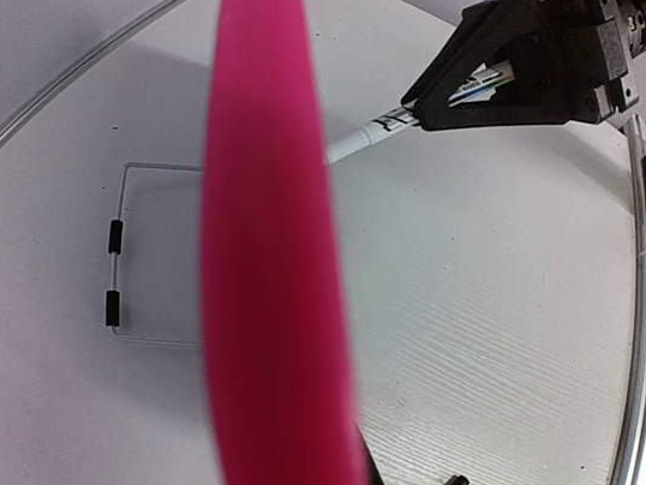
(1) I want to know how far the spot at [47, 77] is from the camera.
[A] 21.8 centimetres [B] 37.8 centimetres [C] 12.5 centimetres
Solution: [B] 37.8 centimetres
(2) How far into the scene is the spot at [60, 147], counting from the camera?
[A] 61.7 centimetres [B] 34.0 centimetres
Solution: [B] 34.0 centimetres
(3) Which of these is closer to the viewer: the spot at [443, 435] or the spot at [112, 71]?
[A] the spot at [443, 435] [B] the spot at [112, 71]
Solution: [A] the spot at [443, 435]
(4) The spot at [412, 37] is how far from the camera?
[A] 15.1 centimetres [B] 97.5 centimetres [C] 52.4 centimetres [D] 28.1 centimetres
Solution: [C] 52.4 centimetres
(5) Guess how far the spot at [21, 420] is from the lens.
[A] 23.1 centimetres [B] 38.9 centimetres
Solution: [A] 23.1 centimetres
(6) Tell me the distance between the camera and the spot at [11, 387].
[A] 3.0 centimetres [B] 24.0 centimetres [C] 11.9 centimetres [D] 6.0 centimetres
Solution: [B] 24.0 centimetres
